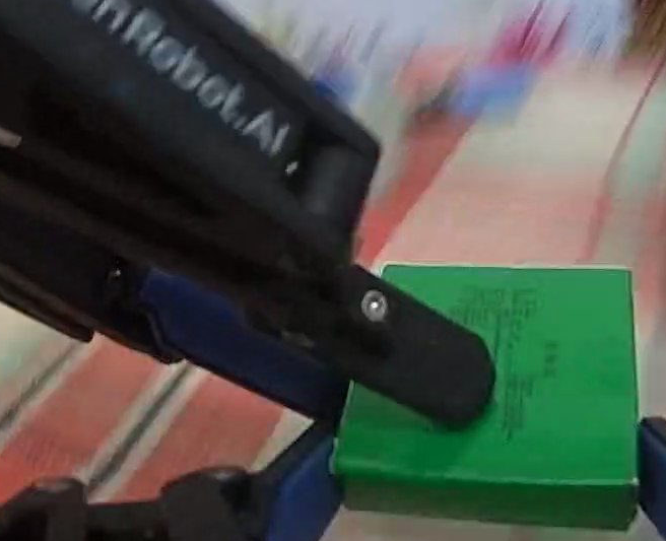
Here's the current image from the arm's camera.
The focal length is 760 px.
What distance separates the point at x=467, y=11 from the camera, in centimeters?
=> 48 cm
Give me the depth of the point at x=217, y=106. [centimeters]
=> 8 cm
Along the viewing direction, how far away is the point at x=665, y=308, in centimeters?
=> 25 cm
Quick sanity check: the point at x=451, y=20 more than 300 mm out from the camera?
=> yes
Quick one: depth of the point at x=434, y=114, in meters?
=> 0.42 m
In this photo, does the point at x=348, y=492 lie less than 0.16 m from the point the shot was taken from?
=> yes
